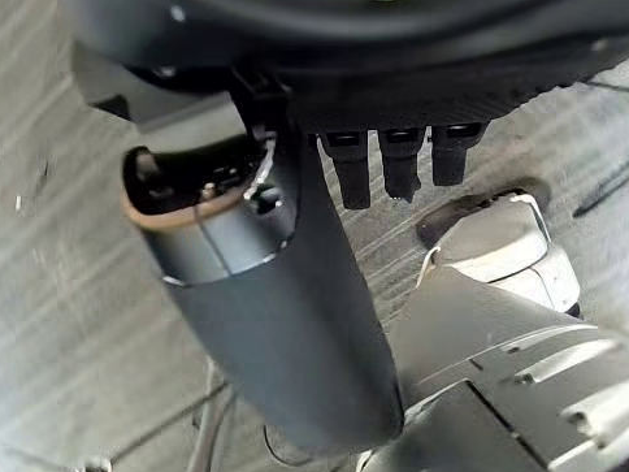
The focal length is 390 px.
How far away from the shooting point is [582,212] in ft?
1.782

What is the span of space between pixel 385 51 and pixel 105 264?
35.33 inches

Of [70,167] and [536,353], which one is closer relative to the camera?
[536,353]

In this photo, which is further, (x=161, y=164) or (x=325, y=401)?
(x=325, y=401)

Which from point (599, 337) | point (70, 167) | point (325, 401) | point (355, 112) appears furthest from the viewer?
point (70, 167)

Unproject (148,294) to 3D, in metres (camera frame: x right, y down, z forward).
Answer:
(-0.327, 0.117, 0.812)

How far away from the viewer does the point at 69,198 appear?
2.737 ft

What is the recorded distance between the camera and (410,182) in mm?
150

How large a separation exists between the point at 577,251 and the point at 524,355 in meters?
0.500

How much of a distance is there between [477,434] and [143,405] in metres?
0.887

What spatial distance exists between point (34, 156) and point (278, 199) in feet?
3.184

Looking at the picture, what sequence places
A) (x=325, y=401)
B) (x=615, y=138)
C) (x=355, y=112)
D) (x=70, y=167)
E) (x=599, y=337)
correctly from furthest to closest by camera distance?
(x=70, y=167) > (x=615, y=138) > (x=599, y=337) > (x=325, y=401) > (x=355, y=112)

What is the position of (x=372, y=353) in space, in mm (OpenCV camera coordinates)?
(15, 29, 98)

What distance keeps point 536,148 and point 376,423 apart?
57.0 centimetres

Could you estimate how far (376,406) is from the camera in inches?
4.06

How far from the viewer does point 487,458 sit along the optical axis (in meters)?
0.120

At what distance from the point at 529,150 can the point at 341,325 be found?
58.1 cm

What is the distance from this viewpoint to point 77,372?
2.971ft

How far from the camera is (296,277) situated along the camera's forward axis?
0.074 meters

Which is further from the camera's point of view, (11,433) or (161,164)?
(11,433)

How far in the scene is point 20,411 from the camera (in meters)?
0.978

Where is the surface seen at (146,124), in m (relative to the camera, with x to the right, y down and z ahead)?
(-0.026, -0.017, 0.063)

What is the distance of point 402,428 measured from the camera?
131 millimetres
